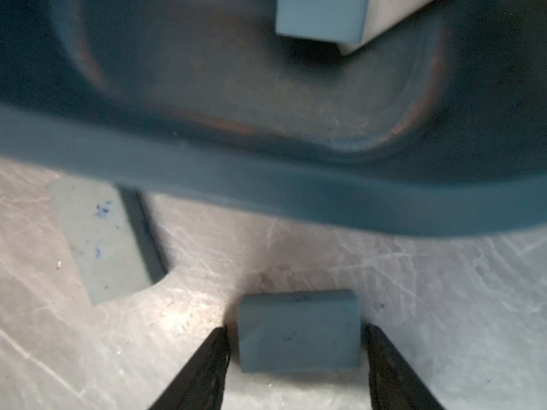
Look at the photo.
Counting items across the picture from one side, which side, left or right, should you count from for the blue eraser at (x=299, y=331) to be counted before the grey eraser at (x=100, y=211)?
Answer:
right
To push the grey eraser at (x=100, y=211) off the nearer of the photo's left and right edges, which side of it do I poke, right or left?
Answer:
right
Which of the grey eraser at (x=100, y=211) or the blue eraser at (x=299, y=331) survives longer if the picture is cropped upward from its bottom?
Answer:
the grey eraser
